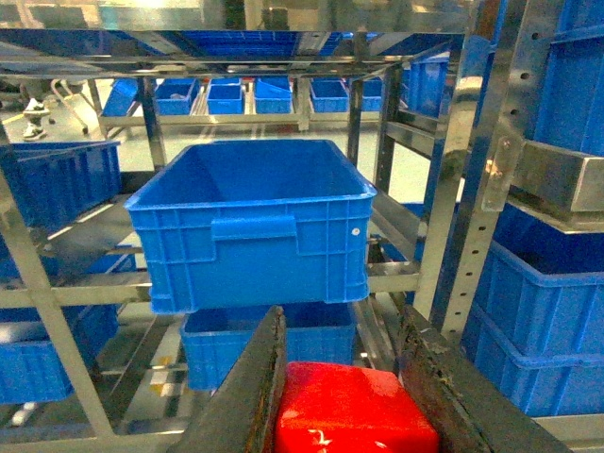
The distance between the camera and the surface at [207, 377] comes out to 0.945 m.
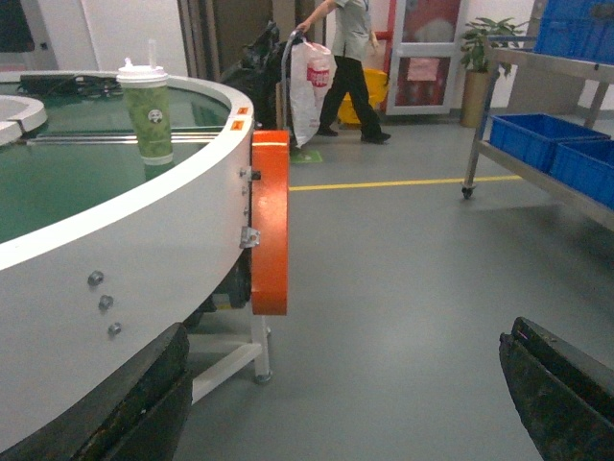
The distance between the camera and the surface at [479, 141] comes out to 2.326 m.
